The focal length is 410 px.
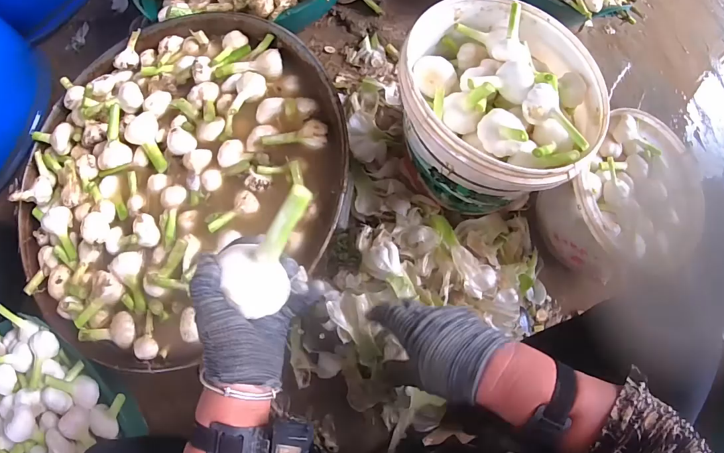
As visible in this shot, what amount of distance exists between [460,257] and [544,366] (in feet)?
1.038

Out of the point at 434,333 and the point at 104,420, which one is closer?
the point at 434,333

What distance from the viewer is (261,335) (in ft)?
1.086

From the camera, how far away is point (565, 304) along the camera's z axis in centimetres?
71.1

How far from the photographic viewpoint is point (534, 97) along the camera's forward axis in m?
0.470

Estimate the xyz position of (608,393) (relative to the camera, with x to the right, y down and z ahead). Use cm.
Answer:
(21.6, 13.3, 28.2)

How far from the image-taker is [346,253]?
704mm

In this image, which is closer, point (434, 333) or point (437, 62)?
point (434, 333)

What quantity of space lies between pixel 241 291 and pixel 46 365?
47.7cm

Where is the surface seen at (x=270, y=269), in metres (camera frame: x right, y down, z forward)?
(-0.075, 0.035, 0.330)

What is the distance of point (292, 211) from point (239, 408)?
0.166m

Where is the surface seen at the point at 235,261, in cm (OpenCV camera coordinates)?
(-10.3, 2.7, 32.0)

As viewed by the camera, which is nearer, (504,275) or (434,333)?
(434,333)

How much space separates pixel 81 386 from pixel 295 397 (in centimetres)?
38.8

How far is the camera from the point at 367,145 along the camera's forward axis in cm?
73.5

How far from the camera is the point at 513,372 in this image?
0.300 meters

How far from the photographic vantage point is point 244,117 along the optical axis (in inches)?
24.65

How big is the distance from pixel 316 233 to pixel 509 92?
0.331 m

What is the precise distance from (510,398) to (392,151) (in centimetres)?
53.5

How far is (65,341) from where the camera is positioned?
1.785 ft

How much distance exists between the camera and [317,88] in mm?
615
